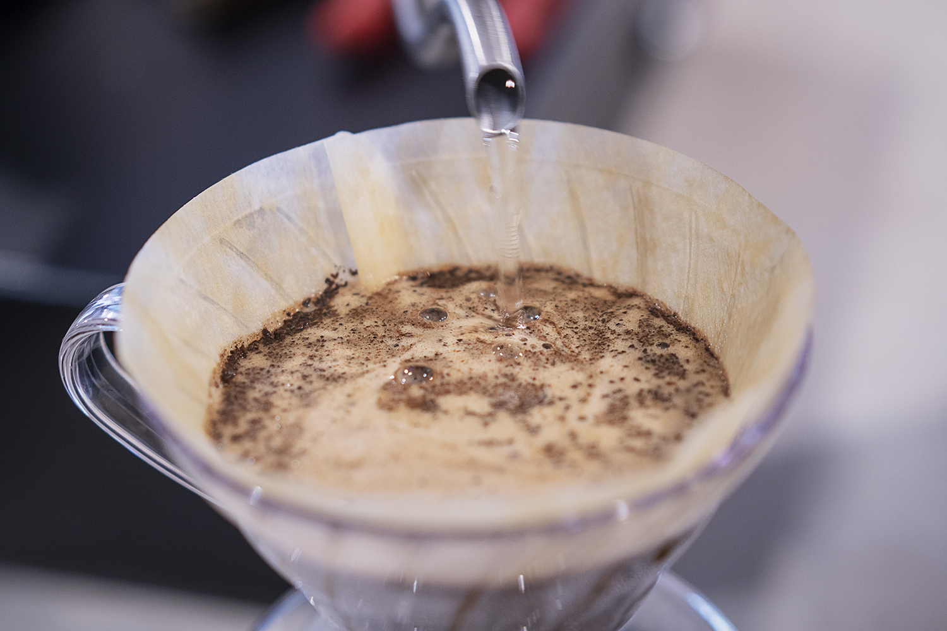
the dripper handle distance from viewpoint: 213 mm
